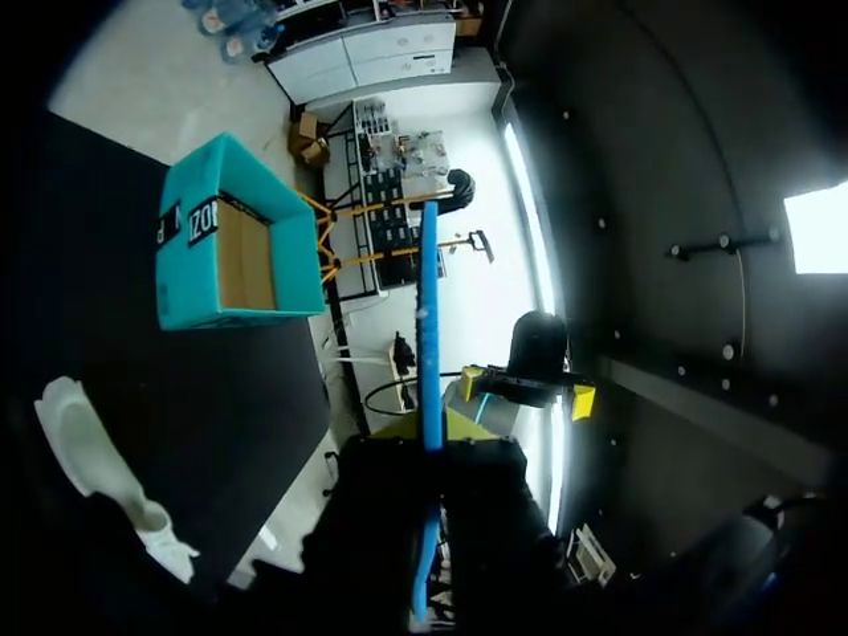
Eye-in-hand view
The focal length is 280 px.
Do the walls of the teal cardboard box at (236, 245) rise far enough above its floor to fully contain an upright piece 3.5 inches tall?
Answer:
Yes
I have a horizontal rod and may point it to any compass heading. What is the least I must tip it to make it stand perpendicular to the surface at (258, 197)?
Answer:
~0 deg
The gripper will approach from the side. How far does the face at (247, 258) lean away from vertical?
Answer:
~89 deg
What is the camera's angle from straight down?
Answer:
~89 deg
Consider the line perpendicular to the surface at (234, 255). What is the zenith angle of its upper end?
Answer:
~1 deg
